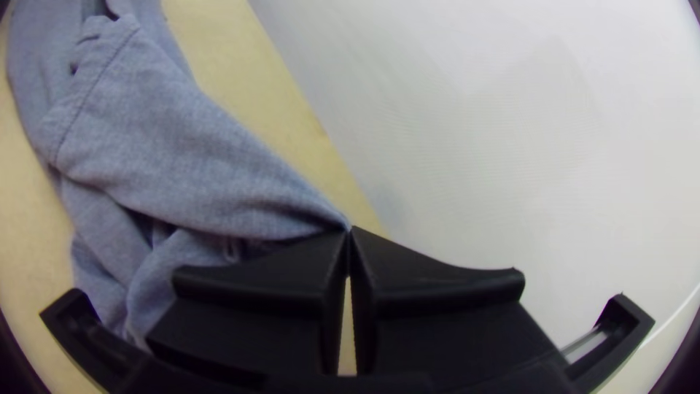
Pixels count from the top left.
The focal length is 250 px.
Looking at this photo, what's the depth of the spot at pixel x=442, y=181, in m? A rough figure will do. About 0.37 m.
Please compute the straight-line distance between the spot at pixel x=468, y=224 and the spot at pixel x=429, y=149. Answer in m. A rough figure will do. About 0.14 m.
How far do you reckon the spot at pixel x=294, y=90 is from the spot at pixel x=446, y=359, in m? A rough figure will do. About 0.37 m.
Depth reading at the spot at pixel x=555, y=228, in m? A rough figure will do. About 0.29 m.
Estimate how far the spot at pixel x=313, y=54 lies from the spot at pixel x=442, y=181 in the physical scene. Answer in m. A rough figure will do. About 0.32 m.
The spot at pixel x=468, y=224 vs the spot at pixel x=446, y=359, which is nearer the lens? The spot at pixel x=446, y=359.
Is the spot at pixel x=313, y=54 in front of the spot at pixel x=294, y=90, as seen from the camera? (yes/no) No.
